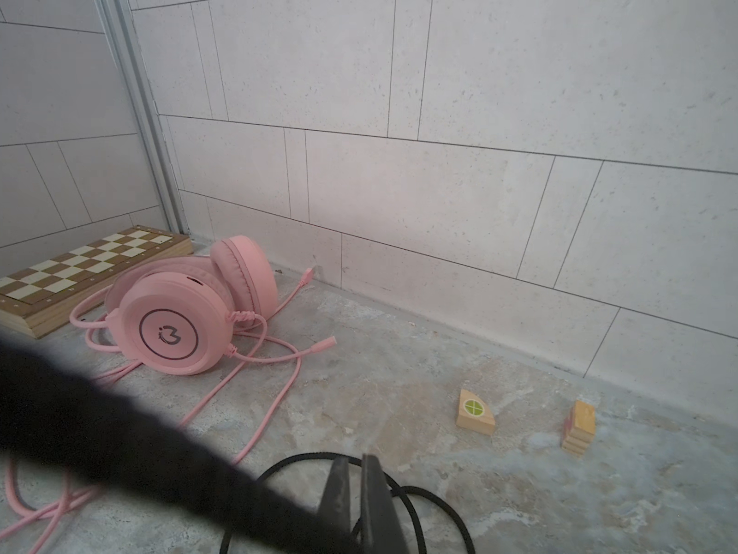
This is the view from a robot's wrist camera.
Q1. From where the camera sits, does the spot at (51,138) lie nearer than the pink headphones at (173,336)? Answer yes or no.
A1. no

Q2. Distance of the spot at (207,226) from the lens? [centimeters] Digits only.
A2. 61.6

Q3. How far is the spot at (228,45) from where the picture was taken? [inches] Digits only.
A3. 17.1

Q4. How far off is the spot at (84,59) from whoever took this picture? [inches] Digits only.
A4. 19.0

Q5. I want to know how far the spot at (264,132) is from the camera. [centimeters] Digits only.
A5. 46.1

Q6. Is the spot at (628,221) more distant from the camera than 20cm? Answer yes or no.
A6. yes

